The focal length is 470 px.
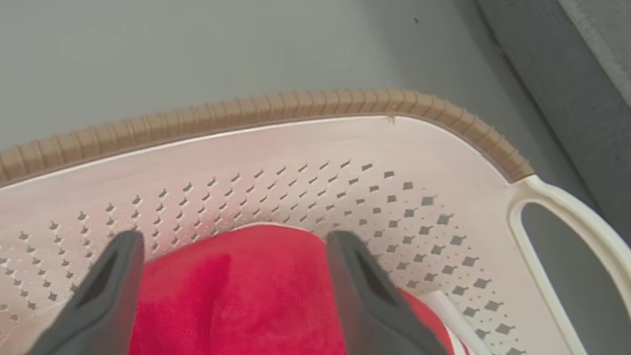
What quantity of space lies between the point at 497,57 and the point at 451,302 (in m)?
0.35

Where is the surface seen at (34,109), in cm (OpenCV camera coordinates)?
(-20.0, -4.9, 30.4)

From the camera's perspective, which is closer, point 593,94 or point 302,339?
point 302,339

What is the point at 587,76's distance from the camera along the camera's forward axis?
0.38 m

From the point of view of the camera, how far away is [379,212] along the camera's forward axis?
0.915 ft

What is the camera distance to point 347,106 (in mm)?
224

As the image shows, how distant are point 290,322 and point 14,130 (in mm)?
235

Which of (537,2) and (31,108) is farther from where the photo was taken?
(537,2)

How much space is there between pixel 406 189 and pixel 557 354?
0.339 ft

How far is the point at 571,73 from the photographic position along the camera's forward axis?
15.51 inches

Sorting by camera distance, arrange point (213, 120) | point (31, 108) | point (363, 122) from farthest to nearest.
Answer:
point (31, 108)
point (363, 122)
point (213, 120)

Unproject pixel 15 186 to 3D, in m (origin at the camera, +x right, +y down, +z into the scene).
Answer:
(-0.116, 0.003, 0.163)

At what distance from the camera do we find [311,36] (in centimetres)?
43.4

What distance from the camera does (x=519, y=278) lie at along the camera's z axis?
238 mm

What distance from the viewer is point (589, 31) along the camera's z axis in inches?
14.29

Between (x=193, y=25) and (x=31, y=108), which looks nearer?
(x=31, y=108)

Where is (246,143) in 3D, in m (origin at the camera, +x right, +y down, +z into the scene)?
(-0.033, -0.016, 0.218)

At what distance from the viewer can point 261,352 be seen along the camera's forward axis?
0.670 feet

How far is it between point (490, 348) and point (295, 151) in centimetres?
14.2

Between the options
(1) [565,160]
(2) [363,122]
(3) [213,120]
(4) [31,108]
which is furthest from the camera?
(1) [565,160]

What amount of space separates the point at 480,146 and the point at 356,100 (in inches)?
2.55

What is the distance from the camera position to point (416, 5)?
0.51 meters

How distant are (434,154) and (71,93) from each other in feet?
0.84
